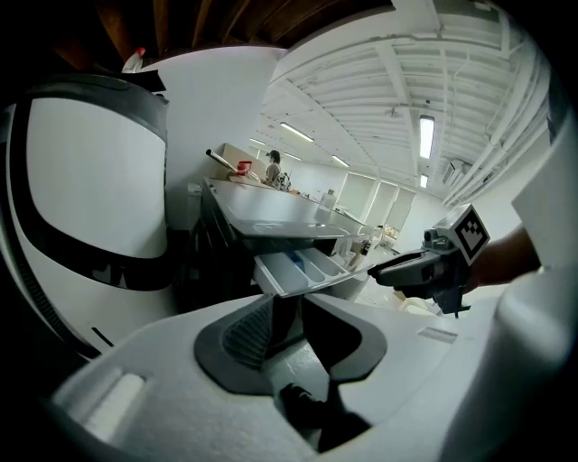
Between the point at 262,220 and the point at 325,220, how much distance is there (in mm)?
222

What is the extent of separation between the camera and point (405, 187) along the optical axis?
4.53 m

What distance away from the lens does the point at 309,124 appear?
3260mm

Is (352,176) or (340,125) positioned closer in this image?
(340,125)

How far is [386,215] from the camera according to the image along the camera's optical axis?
5137 mm

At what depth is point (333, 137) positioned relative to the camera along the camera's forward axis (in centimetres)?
357.7

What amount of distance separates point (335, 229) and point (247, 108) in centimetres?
167.1

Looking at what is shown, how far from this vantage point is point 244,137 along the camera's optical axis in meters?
1.34

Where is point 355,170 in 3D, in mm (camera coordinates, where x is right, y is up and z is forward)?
(3161, 2740, 5866)

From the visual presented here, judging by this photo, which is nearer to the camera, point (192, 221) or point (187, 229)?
point (192, 221)

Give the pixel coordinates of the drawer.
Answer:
[302, 270]

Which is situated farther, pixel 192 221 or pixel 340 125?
pixel 340 125

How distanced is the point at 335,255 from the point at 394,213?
21.057 ft

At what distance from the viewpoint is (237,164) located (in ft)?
4.31

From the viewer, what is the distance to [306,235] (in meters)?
0.23

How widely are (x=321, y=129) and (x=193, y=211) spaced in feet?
12.96

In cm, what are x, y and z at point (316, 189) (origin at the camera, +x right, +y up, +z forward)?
(135.7, 195.0, 655.8)

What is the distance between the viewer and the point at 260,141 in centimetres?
558.2
